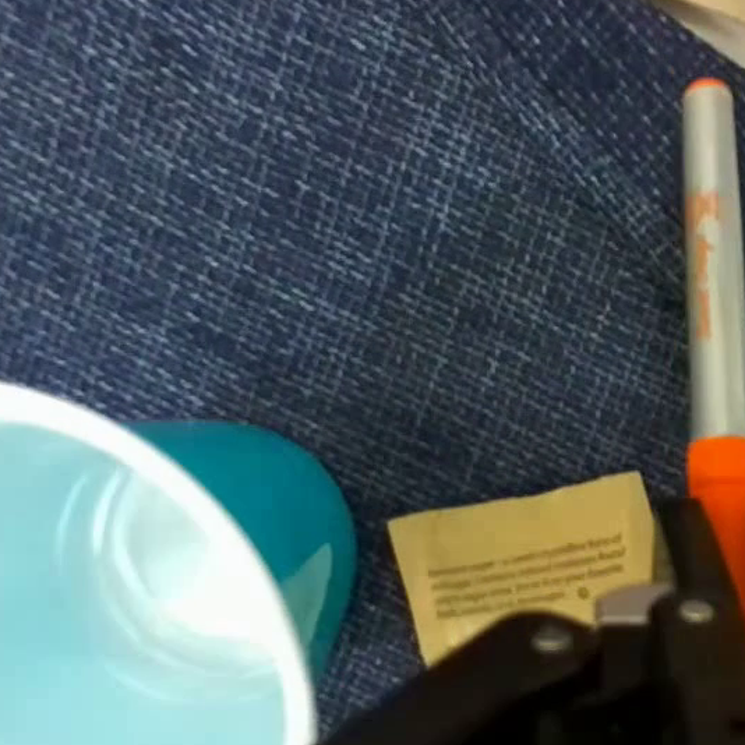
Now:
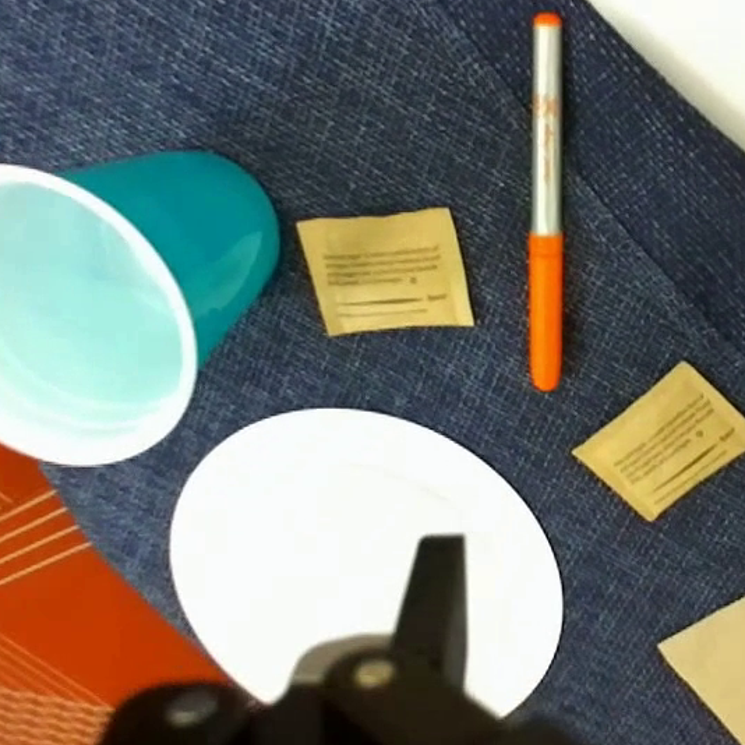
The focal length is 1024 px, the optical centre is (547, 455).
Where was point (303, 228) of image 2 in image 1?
[396, 528]
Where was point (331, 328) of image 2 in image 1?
hidden
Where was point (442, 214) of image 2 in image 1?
[628, 482]
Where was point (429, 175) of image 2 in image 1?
[601, 424]
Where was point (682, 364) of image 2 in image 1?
out of view
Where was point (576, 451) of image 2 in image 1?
out of view
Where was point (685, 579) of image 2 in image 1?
out of view
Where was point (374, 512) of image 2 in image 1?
out of view
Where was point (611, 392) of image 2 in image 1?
out of view
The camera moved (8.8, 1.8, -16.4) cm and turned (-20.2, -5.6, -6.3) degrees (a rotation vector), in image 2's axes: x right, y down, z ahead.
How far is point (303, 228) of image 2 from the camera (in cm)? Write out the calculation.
In image 1: (396, 528)
Lens distortion: small
With the camera's turn undone = (396, 528) rotated by (20.2, 5.6, 6.3) degrees = (507, 148)
Shift in x = 507 - 303 = 204 px
Pixels from centre = 507 - 547 = -40 px
Depth = (focal length * move right - pixels from centre * move ahead) / shift = (1024 * 8.8 - (-40) * (-16.4)) / 204 = (9011.2 - 656) / 204 = 8355.2 / 204 = 41.0 cm
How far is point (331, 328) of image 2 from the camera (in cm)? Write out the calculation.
In image 1: hidden, so can't triangulate
Depth ≈ 43.0 cm
